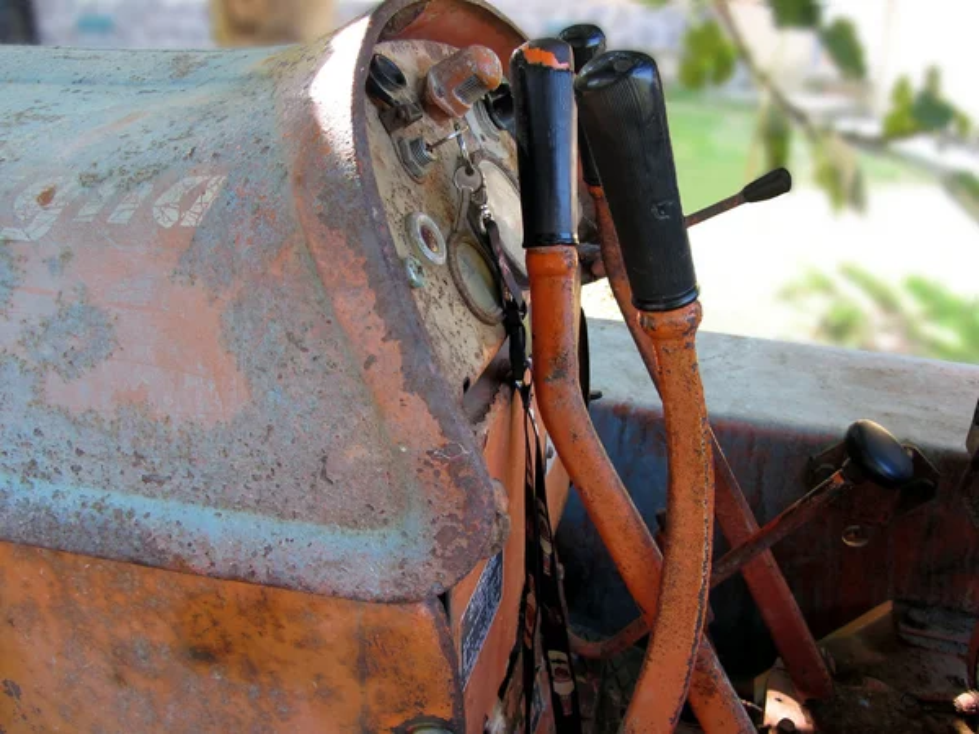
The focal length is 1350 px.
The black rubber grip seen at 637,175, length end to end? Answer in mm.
128 millimeters
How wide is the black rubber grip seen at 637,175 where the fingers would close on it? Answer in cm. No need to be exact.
3 centimeters
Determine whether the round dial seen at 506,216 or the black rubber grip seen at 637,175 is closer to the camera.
the black rubber grip
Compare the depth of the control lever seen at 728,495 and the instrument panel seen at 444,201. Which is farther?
the control lever
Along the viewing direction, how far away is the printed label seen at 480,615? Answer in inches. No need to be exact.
29 inches
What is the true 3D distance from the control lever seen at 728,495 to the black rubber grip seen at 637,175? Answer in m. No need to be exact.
0.34 meters
